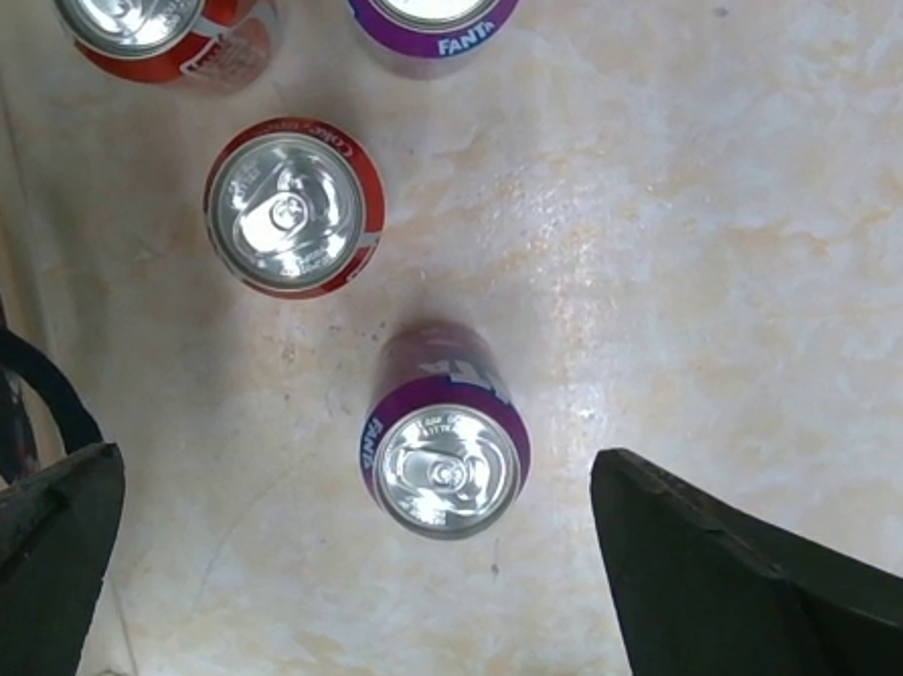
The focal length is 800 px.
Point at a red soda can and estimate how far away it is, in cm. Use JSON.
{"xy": [292, 205], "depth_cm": 27.0}
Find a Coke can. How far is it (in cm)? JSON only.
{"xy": [162, 3], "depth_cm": 25.7}
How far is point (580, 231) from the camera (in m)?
0.381
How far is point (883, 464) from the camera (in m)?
0.402
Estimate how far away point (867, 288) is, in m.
0.382
